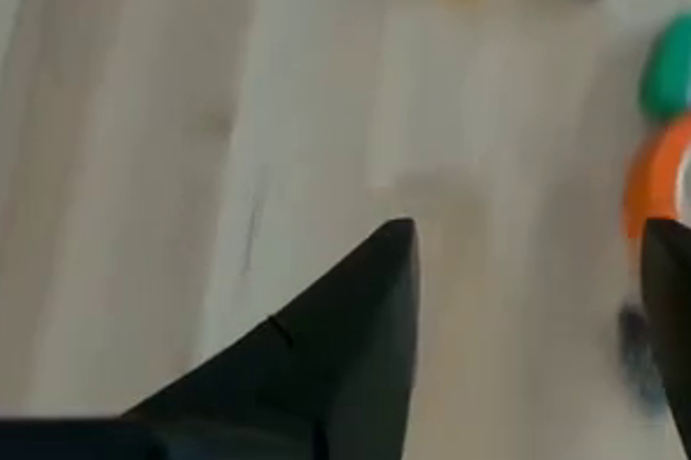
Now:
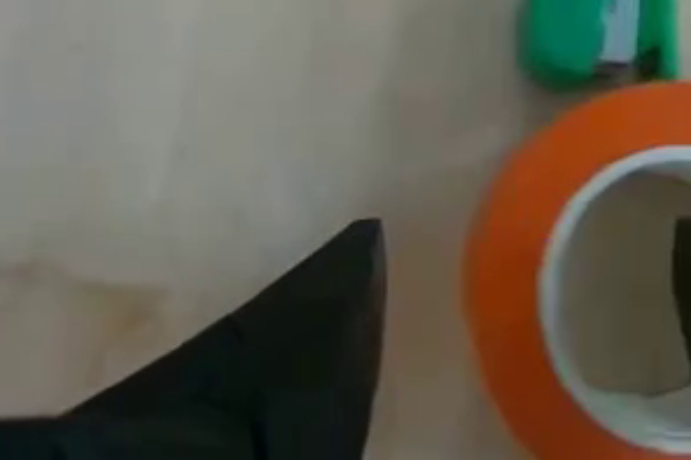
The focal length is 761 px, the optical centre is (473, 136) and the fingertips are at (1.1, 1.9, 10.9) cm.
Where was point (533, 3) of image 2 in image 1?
[648, 81]
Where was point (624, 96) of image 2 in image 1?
out of view
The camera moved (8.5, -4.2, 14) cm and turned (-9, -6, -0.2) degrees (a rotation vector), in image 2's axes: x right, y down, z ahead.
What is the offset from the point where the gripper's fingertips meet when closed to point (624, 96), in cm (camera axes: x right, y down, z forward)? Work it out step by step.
Same point in image 1: out of view, so can't triangulate
Depth ≈ 11.0 cm
Right of the camera = (x - centre x) * depth / focal length = (624 - 473) * 11.0 / 761 = 2.2 cm
Down from the camera = (y - centre y) * depth / focal length = (96 - 136) * 11.0 / 761 = -0.6 cm
Offset = (right, down, depth) - fingertips = (2.2, -0.6, 11.0) - (1.1, 1.9, 10.9) = (1.1, -2.5, 0.1) cm
Between the fingers? no
